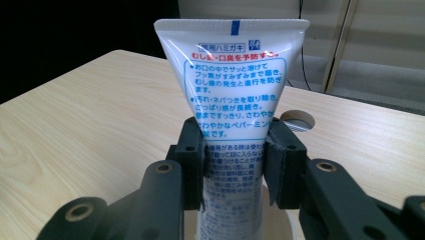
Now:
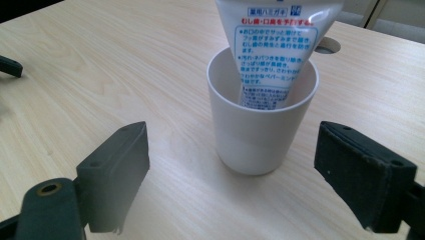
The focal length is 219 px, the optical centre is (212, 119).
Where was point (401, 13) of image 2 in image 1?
[360, 53]
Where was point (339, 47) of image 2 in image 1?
[313, 121]
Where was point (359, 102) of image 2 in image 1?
hidden
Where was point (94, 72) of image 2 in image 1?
[51, 184]
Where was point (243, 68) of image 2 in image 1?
moved
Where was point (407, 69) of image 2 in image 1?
[386, 142]
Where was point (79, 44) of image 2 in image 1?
[38, 146]
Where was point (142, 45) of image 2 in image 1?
[108, 140]
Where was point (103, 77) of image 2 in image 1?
[61, 190]
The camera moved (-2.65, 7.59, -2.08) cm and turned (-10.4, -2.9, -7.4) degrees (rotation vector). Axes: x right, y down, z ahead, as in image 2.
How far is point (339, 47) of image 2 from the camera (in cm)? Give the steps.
Match in image 1: (313, 121)
Lens distortion: small
With the camera's turn undone = (313, 121) rotated by (10.4, 2.9, 7.4) degrees = (329, 95)
Parallax in y = 95 - 47 = 48 px
Pixels from centre = 95 - 119 = -24 px
Depth = (focal length × move down - pixels from centre × move ahead) / parallax = (219 × 7.59 - (-24) × (-2.08)) / 48 = (1662.21 - 49.92) / 48 = 1612.29 / 48 = 33.6 cm
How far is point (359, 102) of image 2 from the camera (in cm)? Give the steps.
Match in image 1: hidden, so can't triangulate
Depth ≈ 25.5 cm
